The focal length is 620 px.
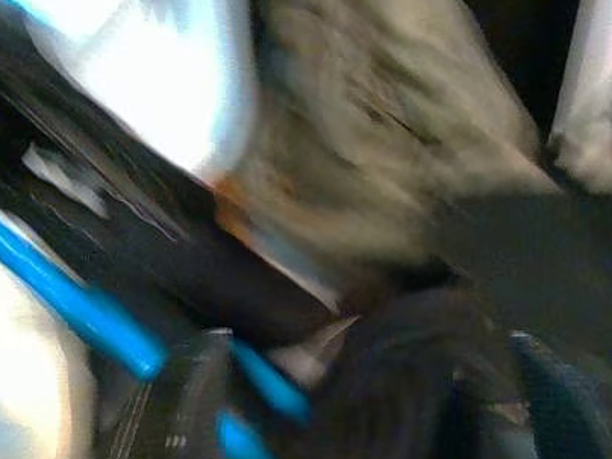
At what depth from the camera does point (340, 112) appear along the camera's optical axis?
935 mm

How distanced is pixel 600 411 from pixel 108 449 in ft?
0.211

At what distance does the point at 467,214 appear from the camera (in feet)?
2.731

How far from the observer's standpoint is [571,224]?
2.718 ft

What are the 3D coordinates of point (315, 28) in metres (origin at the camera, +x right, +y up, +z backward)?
(0.015, 0.321, -0.999)

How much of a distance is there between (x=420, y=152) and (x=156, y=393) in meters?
0.909

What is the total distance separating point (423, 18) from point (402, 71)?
90 mm

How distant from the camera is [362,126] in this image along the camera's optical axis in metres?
0.918

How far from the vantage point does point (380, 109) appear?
0.943 metres

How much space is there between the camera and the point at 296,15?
3.356 feet

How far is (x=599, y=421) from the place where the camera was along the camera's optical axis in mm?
76

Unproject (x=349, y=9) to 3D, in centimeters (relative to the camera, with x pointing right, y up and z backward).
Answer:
(6.7, 34.3, -97.9)

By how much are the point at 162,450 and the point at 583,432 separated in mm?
54

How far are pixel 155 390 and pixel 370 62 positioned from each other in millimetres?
891

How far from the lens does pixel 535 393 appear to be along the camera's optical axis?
95 mm

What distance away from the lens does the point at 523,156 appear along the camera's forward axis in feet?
3.090

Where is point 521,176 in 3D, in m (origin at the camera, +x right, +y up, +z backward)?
(0.308, 0.076, -0.875)
